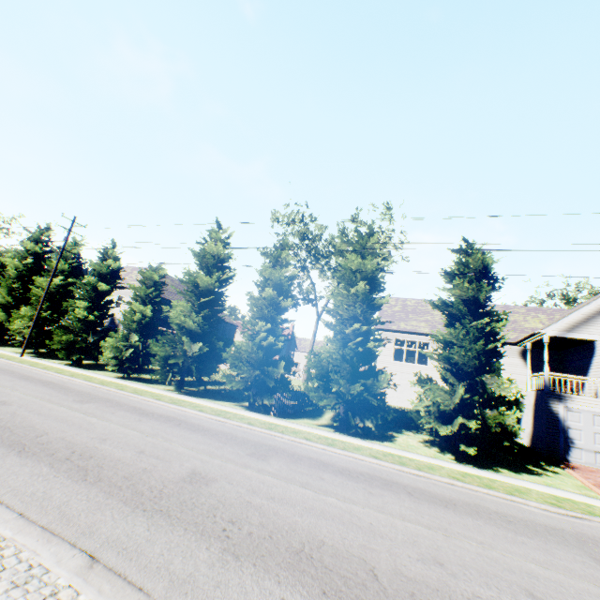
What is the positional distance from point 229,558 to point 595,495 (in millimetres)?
14766

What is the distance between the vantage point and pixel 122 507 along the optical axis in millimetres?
4816

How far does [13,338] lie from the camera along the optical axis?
1126 inches

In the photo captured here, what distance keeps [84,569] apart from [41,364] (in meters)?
23.0

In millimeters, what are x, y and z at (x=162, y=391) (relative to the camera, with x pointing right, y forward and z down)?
(-8262, 18047, 5499)

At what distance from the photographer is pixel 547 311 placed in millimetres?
26031

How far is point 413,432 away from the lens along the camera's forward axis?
1542 centimetres

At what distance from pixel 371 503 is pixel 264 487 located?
2464 mm

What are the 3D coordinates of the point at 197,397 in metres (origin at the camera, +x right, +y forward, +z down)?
(-6.37, 18.61, 6.08)

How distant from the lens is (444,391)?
45.6ft

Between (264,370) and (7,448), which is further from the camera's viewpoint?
(264,370)

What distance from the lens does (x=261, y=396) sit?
1750 centimetres

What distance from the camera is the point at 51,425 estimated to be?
828cm

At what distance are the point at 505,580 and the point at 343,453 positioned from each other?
21.7 ft

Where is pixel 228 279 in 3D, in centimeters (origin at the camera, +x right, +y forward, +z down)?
(-519, 2170, -146)

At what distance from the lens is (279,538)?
15.5 feet

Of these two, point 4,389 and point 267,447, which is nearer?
point 267,447

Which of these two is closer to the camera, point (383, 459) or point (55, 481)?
point (55, 481)

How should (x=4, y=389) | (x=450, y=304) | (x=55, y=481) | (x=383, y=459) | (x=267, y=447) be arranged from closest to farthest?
(x=55, y=481) → (x=267, y=447) → (x=383, y=459) → (x=4, y=389) → (x=450, y=304)

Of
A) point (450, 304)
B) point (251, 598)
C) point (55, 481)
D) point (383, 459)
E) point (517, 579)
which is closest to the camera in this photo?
point (251, 598)

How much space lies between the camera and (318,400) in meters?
15.4

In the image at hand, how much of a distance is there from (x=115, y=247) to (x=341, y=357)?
2267cm

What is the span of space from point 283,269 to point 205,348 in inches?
298
